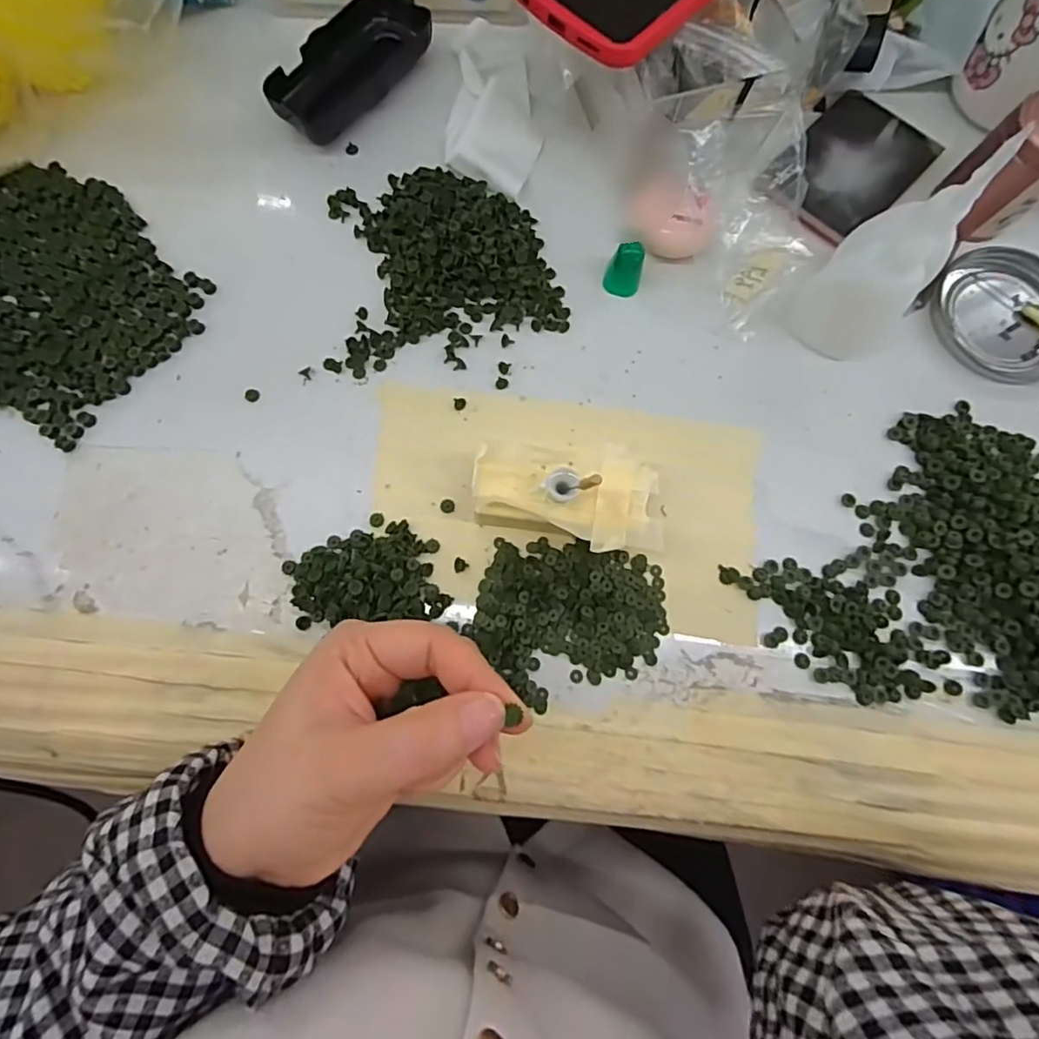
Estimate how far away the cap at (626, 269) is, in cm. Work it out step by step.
Endpoints: (630, 241), (618, 297)
Physical size ≈ 3.2 cm
Apparent size = √((630 − 618)² + (297 − 241)²) = 57 px
Focal length ≈ 590 px
Depth = focal length × physical size / apparent size = 590 × 3.2 / 57 = 33.1 cm
